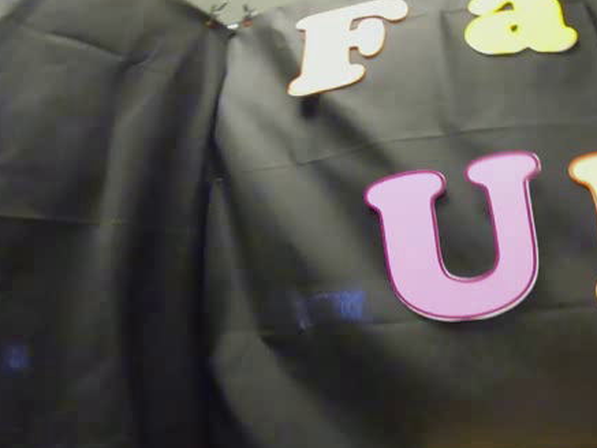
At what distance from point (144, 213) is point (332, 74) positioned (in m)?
0.506

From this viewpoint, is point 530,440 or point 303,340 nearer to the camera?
point 530,440

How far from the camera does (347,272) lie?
32.06 inches

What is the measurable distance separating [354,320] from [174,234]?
43.6cm

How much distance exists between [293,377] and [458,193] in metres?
0.535

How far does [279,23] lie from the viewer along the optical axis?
104.1 cm

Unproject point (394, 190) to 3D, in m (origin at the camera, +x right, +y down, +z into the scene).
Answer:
(0.172, -0.071, 0.792)

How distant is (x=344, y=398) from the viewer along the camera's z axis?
0.810 m

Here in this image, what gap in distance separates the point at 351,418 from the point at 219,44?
1.124 m

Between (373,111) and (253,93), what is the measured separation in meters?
0.333

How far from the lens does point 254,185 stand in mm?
953

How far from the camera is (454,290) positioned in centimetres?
70.7

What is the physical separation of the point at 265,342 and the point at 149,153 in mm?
523

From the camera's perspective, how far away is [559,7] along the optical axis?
0.723 metres

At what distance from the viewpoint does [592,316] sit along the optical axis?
0.590 m

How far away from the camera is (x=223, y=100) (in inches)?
42.55

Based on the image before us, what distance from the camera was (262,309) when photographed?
905 mm

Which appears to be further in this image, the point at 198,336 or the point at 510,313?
the point at 198,336

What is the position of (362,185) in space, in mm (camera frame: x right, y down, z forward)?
(118, -84, 827)

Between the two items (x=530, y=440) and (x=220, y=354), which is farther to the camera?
(x=220, y=354)

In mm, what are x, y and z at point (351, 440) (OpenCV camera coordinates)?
(86, 503, 801)
